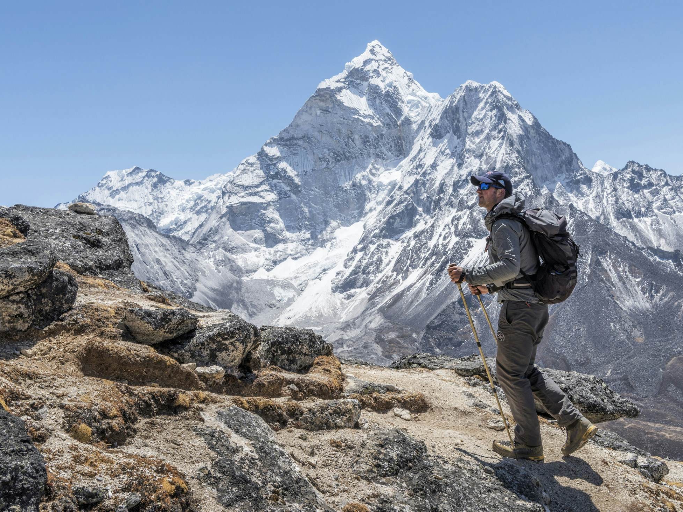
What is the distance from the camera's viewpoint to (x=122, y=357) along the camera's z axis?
20.6ft

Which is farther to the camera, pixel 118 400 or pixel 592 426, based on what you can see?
pixel 592 426

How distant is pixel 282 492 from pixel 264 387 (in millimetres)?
2749

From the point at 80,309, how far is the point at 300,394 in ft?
11.2

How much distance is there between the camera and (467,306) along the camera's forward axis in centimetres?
817

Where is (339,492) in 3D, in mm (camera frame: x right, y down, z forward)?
(-19, 2547, 5691)

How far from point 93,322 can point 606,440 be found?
931cm

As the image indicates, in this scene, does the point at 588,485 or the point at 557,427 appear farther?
the point at 557,427

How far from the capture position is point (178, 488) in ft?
14.5

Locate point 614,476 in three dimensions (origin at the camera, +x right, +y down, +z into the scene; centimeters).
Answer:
(391, 316, 764)

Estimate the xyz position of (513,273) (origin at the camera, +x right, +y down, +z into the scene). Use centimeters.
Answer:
(219, 22, 677)

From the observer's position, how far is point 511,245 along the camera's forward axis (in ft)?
22.4

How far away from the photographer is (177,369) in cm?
674

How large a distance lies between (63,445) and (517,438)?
19.2ft

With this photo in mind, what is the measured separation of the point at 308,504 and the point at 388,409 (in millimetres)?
4024

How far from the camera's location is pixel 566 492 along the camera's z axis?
7003 millimetres

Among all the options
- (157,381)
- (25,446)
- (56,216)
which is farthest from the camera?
(56,216)

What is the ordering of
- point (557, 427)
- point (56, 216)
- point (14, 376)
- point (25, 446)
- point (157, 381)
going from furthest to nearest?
1. point (56, 216)
2. point (557, 427)
3. point (157, 381)
4. point (14, 376)
5. point (25, 446)

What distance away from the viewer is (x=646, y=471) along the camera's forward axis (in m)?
8.53

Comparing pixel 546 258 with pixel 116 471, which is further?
pixel 546 258

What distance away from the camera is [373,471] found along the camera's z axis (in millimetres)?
6121

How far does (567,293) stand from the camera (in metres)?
6.98

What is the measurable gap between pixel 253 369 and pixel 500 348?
151 inches
